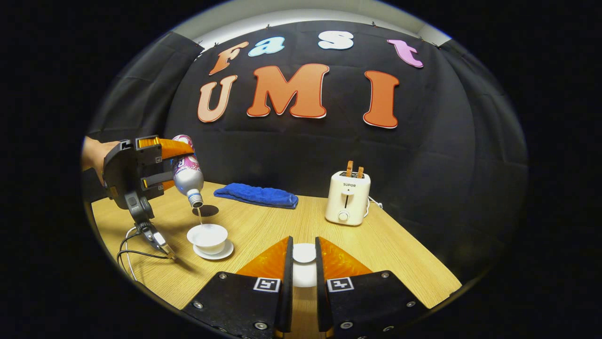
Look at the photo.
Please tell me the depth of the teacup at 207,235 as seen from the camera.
Approx. 22.9 centimeters.
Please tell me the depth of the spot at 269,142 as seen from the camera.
Approx. 64.7 centimeters.
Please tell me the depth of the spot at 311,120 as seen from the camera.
Approx. 58.0 centimeters.
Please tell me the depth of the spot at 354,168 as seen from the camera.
Approx. 58.8 centimeters.
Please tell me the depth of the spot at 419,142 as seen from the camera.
Approx. 45.9 centimeters.
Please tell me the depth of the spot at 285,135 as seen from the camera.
Approx. 62.5 centimeters.
